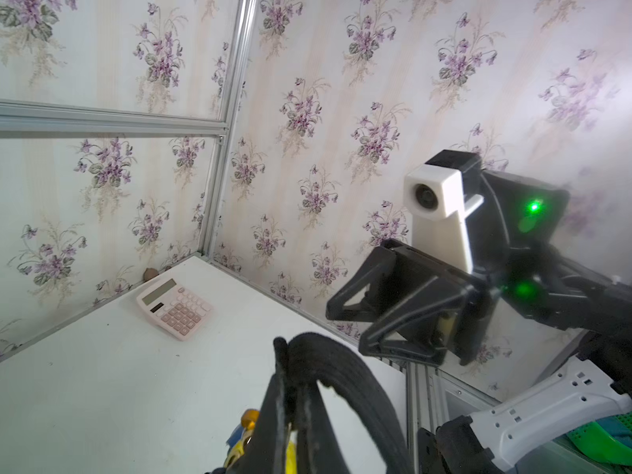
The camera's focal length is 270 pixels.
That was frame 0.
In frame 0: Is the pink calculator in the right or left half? left
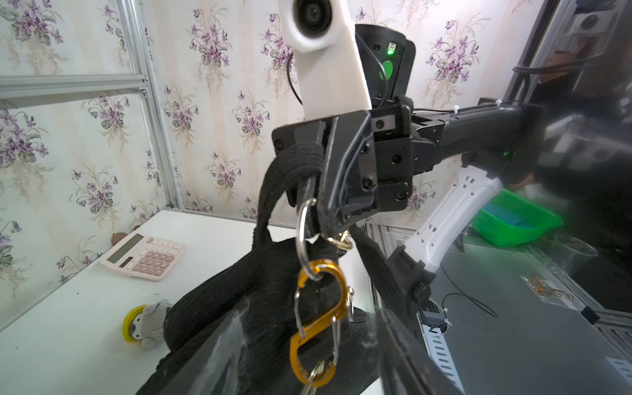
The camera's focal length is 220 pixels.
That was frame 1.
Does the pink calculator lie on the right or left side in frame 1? left
